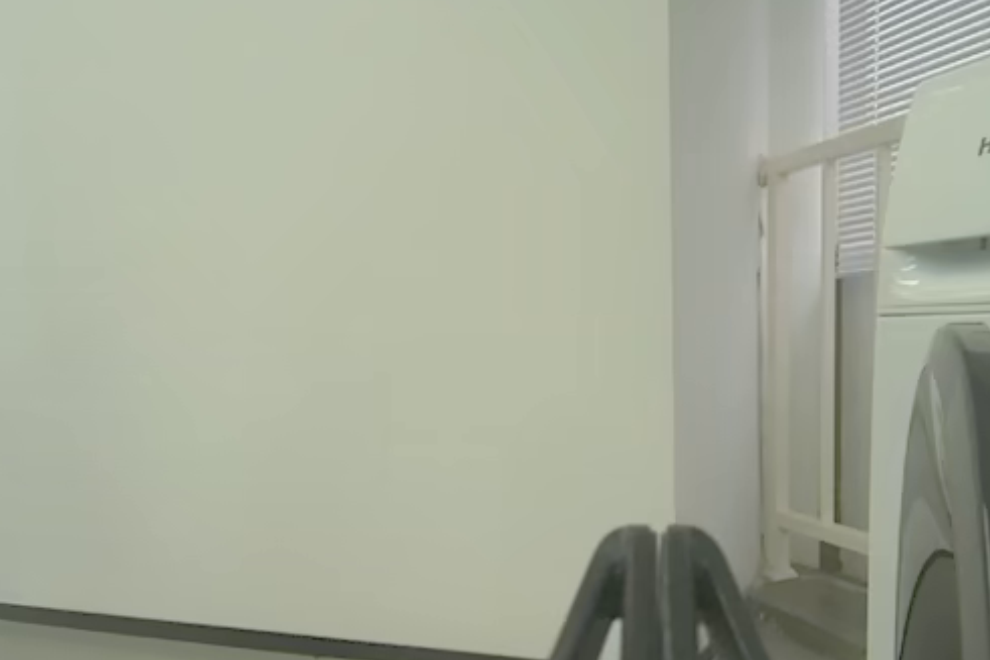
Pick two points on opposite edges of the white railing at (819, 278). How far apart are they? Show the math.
Actual size ≈ 77.4 cm
Edges: (799, 538), (831, 138)
Size in pixels = sqrt((831 - 799)^2 + (538 - 138)^2) = 401 px
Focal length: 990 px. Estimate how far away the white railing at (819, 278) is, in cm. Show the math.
Depth = focal length * actual size / size in pixels = 990 * 77.4 / 401 = 191.1 cm
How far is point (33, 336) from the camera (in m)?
2.084
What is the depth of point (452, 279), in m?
1.738
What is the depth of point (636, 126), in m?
1.624
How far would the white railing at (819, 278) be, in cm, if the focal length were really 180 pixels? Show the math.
Depth = focal length * actual size / size in pixels = 180 * 77.4 / 401 = 34.7 cm
